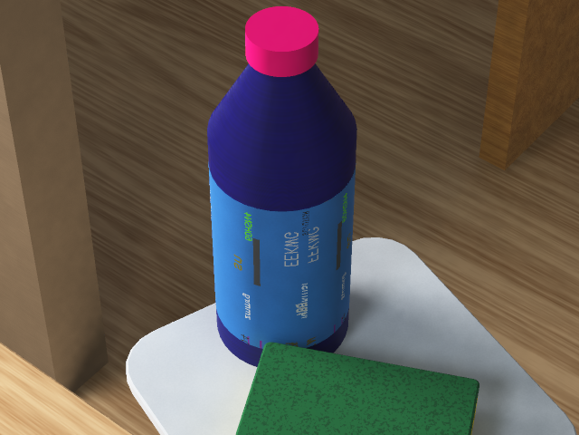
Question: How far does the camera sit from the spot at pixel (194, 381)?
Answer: 69.9 cm

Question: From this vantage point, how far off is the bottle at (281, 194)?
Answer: 62.0 cm

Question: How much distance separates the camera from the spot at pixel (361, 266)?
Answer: 75.1 cm

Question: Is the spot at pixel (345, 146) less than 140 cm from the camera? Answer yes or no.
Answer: yes

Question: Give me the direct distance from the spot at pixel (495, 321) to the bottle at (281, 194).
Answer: 152.8 cm

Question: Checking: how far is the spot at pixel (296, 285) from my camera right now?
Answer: 66.1 cm

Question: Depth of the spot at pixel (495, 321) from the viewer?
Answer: 211.1 cm

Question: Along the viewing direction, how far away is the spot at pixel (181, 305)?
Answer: 213.1 cm

